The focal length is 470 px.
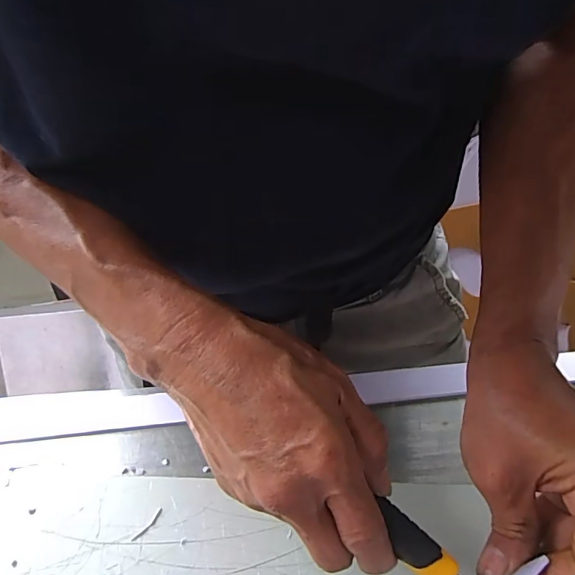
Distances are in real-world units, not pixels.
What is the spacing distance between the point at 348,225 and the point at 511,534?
0.190m

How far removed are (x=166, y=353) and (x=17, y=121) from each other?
13.2 centimetres

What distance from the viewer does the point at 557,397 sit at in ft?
0.743

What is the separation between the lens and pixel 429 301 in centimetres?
45.1

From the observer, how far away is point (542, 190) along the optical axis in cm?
27.0

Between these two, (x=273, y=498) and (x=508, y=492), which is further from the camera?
(x=508, y=492)

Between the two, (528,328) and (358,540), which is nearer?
(358,540)

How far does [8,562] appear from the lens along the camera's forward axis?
276mm

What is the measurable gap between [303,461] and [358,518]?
38 millimetres

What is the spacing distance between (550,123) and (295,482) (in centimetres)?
24.3

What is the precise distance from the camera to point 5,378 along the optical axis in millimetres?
1032

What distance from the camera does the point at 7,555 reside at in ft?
0.914

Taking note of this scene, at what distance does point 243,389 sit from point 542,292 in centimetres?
17.0

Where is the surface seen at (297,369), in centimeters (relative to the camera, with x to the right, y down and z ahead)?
(0.5, 3.8, 21.4)

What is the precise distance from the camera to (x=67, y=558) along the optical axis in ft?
0.910

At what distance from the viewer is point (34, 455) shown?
0.332m

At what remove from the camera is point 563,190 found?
27.0cm

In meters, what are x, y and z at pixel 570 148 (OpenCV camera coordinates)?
(0.160, -0.077, 0.272)

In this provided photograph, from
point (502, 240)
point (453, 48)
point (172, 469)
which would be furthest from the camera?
point (172, 469)

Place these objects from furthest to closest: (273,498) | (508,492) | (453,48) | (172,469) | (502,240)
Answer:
1. (172,469)
2. (502,240)
3. (453,48)
4. (508,492)
5. (273,498)

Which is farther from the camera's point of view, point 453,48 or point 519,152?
point 519,152

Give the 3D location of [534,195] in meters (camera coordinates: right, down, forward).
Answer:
(0.139, -0.051, 0.270)

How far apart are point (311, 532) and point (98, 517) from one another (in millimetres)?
162
